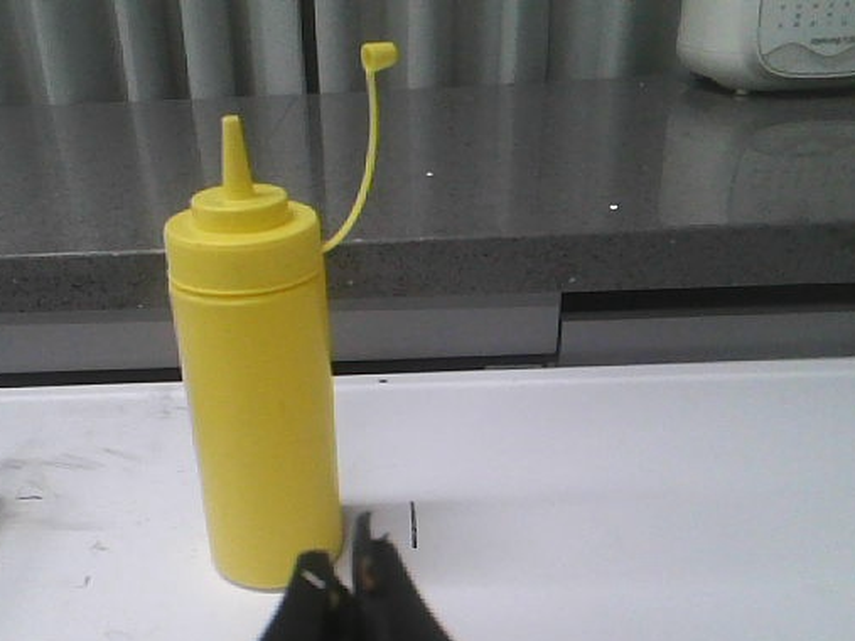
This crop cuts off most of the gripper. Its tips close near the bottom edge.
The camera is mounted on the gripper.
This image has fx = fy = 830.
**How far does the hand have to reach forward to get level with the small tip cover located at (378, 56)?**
approx. 24.8 cm

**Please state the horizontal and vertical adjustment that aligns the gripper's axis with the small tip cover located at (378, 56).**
right 1.2 cm / up 7.7 cm

